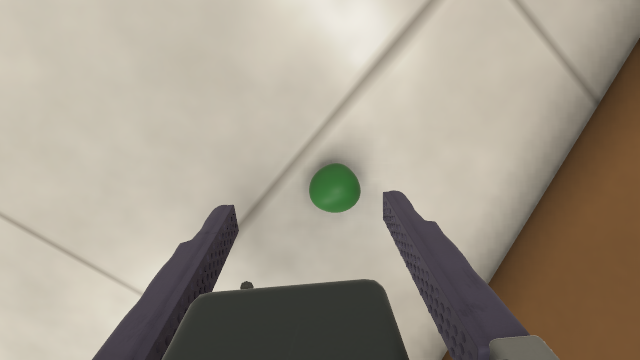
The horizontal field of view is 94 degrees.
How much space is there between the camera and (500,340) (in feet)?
0.231

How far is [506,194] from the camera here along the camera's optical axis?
0.239 meters

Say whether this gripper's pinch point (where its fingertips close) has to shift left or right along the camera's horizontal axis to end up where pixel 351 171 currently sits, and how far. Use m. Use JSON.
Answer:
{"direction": "right", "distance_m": 0.027}

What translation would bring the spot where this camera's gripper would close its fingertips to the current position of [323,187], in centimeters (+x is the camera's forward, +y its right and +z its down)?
(3.0, 0.8, -1.3)

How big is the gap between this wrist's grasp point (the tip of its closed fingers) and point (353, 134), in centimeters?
7.7

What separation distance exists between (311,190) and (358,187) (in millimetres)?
32

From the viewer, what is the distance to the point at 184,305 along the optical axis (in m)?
0.097

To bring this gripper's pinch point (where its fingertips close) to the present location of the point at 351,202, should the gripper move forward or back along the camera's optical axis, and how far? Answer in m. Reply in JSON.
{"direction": "forward", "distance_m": 0.037}

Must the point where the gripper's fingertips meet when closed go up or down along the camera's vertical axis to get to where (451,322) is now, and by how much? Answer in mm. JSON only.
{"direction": "down", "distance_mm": 23}

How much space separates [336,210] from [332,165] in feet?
0.102

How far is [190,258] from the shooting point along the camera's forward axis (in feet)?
0.380

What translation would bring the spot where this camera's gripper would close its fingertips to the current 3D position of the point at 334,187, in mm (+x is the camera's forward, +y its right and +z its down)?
(28, 15, -13)

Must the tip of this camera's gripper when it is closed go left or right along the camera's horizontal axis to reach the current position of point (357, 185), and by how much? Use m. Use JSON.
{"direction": "right", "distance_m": 0.031}

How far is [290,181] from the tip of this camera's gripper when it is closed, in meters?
0.065

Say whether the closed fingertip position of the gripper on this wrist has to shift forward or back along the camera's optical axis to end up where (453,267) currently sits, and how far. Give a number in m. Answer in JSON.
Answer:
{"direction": "back", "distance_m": 0.069}

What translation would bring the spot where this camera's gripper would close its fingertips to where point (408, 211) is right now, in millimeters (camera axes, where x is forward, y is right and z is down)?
(-29, 46, -3)

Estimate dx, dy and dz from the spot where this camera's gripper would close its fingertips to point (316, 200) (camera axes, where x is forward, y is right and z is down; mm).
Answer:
(34, 3, -4)

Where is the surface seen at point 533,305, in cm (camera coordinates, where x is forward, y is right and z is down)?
(21.8, 15.5, 9.1)

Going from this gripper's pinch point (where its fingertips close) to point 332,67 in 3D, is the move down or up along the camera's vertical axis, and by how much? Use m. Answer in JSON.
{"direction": "up", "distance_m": 0.093}
